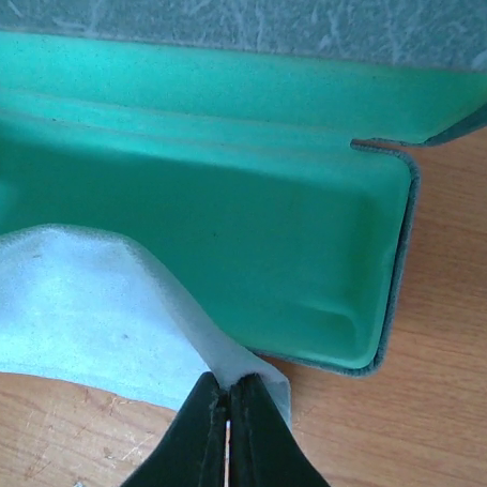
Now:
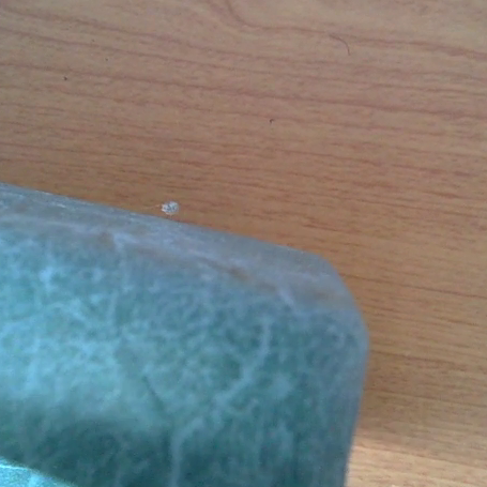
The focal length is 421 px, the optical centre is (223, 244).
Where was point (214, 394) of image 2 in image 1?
moved
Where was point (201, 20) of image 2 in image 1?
out of view
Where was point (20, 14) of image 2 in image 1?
out of view
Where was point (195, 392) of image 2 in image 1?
moved
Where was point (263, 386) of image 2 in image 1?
moved
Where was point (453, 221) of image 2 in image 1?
out of view
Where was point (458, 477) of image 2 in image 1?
out of view
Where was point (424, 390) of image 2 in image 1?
out of view
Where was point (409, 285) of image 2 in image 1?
out of view
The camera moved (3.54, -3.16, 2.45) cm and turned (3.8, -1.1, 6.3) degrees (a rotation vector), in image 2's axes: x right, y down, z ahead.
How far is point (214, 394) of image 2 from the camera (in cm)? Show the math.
In image 1: it moved, so can't triangulate
Depth by eye ≈ 6.1 cm
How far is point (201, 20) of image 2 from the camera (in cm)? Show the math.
In image 1: out of view, so can't triangulate
Depth by eye ≈ 11.3 cm
